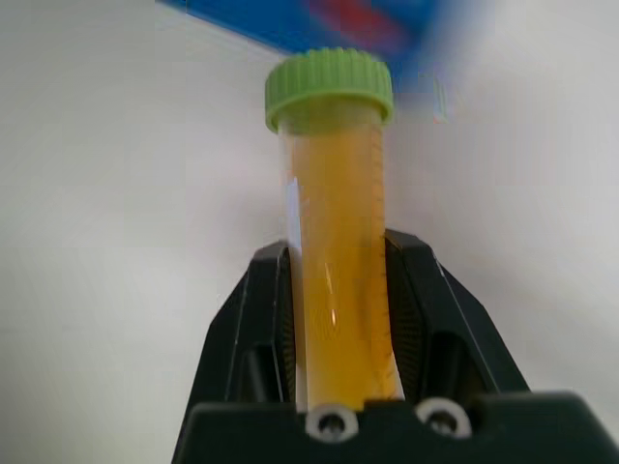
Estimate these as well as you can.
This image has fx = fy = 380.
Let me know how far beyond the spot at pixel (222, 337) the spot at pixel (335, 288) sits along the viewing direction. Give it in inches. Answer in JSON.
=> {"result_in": 0.8}
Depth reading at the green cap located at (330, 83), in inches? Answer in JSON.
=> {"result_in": 3.2}
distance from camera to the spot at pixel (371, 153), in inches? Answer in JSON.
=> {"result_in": 3.5}
